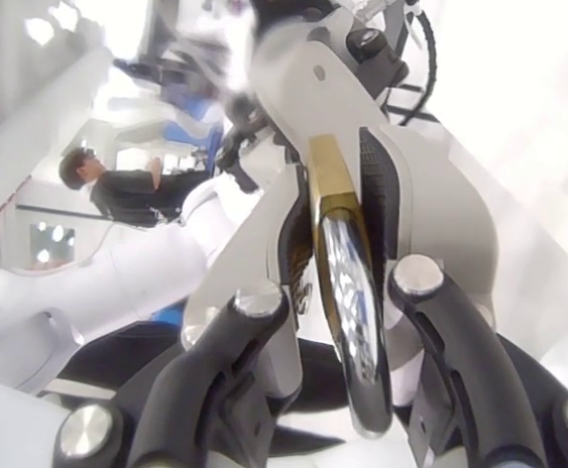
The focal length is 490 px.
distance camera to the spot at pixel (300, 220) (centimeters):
12.1
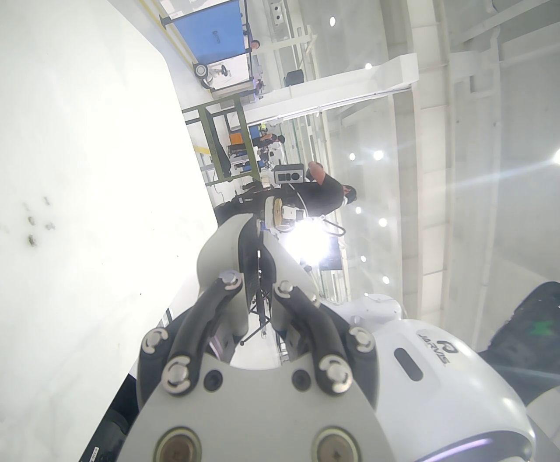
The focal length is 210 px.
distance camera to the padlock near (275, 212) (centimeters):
36.0
